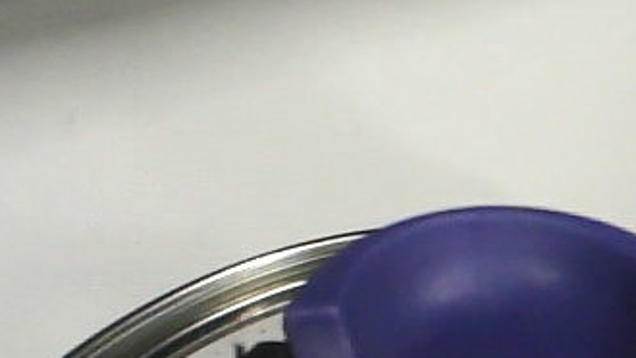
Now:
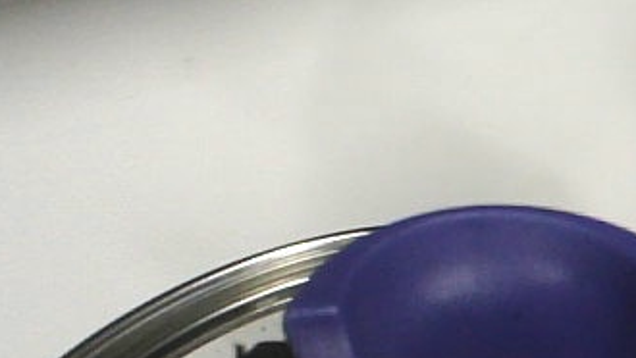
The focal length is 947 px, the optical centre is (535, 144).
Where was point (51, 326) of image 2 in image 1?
out of view
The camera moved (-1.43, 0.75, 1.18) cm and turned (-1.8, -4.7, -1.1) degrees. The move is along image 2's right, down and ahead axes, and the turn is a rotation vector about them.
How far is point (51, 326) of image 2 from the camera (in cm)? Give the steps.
Same point in image 1: out of view, so can't triangulate
Estimated depth ≈ 33.4 cm
